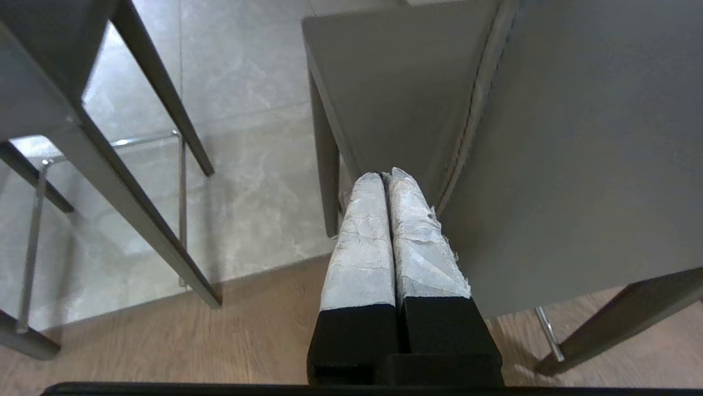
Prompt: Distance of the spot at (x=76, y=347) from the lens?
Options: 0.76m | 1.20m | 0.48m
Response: 0.76m

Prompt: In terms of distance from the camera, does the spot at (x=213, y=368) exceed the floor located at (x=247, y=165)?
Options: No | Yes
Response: No

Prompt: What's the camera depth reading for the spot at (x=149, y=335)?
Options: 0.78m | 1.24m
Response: 0.78m

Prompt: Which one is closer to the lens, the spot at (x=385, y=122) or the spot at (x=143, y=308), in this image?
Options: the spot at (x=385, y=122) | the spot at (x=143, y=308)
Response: the spot at (x=385, y=122)

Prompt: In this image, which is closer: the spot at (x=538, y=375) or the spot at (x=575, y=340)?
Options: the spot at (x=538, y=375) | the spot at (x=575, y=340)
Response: the spot at (x=575, y=340)

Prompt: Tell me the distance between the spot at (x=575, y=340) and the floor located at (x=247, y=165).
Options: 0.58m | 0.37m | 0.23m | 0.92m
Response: 0.92m

